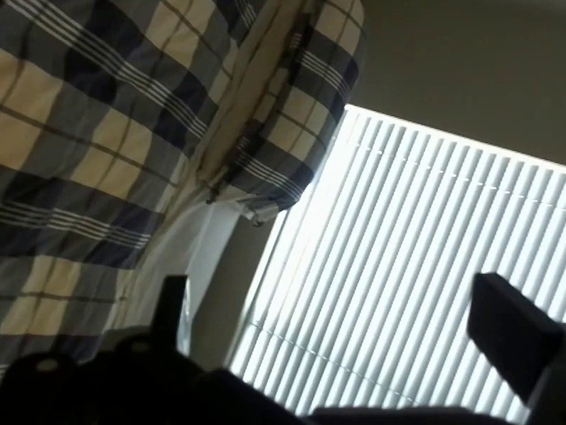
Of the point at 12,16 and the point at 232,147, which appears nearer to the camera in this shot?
the point at 12,16

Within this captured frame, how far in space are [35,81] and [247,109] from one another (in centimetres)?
72.0

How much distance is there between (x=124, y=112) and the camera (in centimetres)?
97.0

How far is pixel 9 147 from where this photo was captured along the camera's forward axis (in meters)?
0.747

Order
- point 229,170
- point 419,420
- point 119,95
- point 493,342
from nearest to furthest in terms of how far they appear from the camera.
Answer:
point 419,420, point 493,342, point 119,95, point 229,170

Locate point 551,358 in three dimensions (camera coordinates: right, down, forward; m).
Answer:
(0.063, 0.034, 0.128)

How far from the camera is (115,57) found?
896 millimetres

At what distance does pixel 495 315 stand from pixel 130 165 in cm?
97.9

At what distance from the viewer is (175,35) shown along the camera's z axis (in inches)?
41.07

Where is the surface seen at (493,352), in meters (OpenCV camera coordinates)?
(0.060, 0.040, 0.154)

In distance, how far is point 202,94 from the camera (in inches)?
48.53

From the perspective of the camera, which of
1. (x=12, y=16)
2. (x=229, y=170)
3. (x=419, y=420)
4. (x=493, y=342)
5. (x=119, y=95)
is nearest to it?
(x=419, y=420)

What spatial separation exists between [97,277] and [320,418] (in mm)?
1087

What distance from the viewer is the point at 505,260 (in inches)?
60.42

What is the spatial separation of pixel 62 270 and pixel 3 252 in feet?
0.524

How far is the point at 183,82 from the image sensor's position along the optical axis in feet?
3.710

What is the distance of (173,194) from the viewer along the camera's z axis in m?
1.267

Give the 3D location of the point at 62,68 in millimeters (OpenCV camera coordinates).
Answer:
(-345, -225, 792)

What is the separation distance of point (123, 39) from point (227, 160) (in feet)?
1.811

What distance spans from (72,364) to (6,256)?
84.1 centimetres

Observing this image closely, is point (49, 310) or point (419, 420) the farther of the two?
point (49, 310)

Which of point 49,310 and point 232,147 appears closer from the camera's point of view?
point 49,310

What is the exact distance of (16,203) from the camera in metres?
0.802
